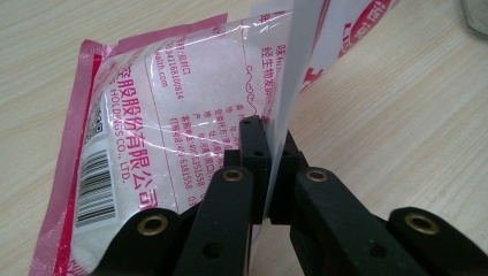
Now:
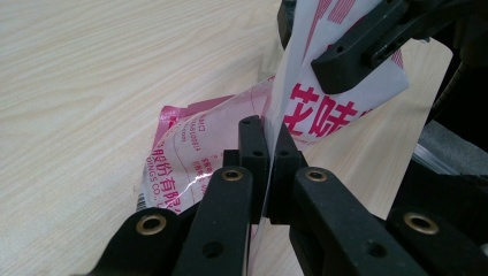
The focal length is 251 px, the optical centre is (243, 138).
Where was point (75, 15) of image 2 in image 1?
out of view
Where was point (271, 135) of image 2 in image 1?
on the gripper
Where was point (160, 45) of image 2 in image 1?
out of view
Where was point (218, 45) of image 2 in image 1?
out of view
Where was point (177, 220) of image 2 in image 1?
on the gripper
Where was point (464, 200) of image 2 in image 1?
out of view
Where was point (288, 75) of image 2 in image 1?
moved
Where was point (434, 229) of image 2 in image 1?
on the gripper
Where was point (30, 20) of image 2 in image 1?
out of view
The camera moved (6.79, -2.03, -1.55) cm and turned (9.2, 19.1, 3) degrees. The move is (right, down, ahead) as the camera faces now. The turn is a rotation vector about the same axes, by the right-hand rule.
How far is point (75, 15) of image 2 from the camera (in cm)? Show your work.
Same point in image 1: out of view, so can't triangulate
Depth ≈ 26.3 cm
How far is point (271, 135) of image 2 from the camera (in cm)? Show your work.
Same point in image 1: it moves with the camera, so can't triangulate
Depth ≈ 8.9 cm
